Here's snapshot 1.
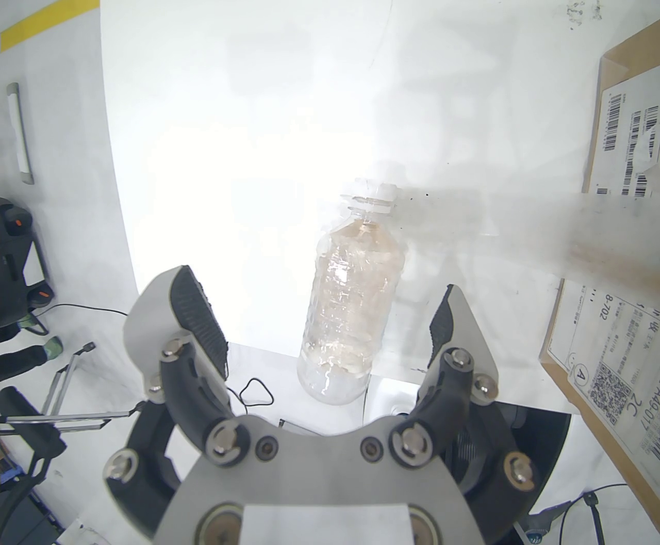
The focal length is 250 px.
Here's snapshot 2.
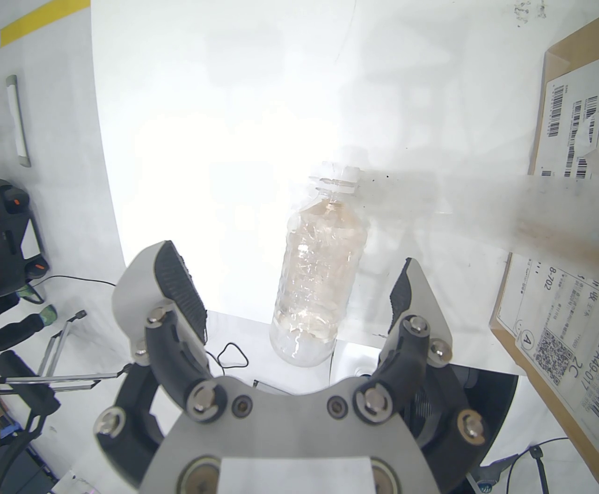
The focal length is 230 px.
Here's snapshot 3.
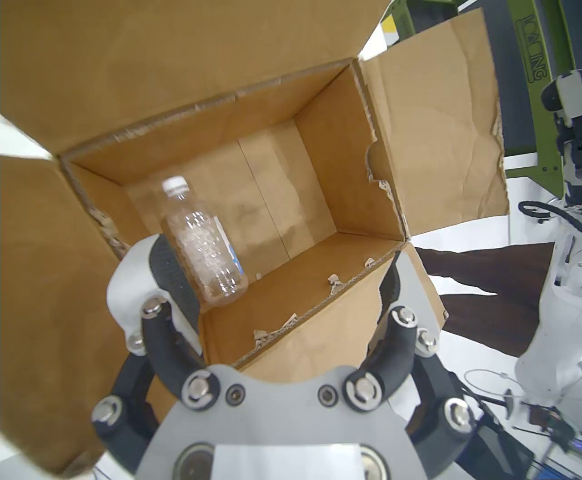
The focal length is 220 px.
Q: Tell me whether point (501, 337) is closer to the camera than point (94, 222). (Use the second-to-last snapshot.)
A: yep
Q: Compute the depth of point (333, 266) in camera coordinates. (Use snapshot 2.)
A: It's roughly 181 mm from the lens.
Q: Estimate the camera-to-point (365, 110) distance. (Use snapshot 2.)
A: 180 mm.
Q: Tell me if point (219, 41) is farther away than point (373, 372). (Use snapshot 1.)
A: nope
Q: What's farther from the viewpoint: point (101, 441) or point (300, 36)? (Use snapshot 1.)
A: Point (101, 441) is further.
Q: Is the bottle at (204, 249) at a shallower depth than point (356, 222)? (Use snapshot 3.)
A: yep
